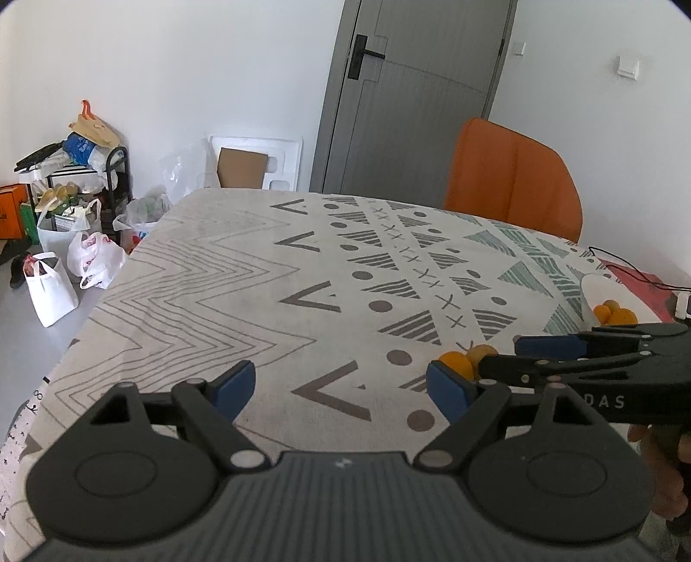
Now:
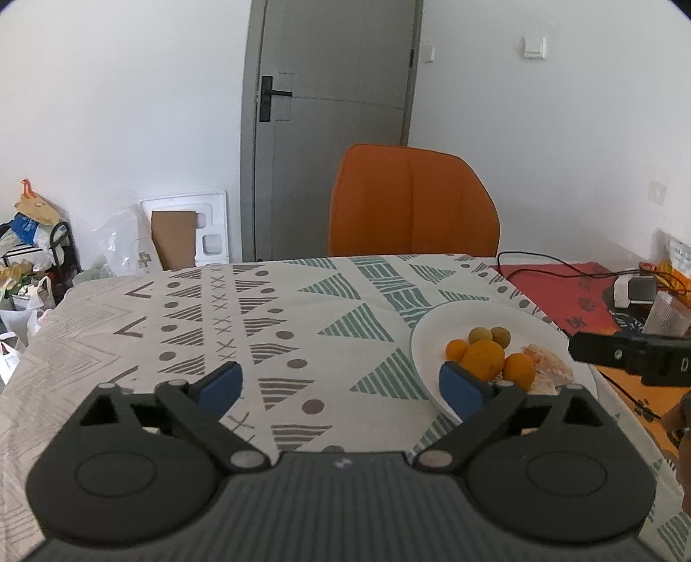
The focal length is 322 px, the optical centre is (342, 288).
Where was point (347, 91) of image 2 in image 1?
[437, 66]
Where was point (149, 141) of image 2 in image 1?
[230, 78]
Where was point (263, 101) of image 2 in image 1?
[354, 59]
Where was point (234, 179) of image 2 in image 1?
[313, 130]
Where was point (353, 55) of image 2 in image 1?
[448, 33]
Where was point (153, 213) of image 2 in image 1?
[223, 150]
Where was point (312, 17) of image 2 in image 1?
out of view
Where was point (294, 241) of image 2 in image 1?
hidden
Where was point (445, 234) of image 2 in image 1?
[537, 220]
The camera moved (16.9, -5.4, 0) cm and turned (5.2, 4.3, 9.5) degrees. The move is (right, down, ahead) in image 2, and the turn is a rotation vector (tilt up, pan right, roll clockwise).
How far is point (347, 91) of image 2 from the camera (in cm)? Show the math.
Same point in image 1: (437, 66)
Lens distortion: too large to triangulate
Depth: about 139.0 cm
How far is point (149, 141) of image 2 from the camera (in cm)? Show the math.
Same point in image 1: (230, 78)
Lens distortion: too large to triangulate
Depth: about 121.8 cm
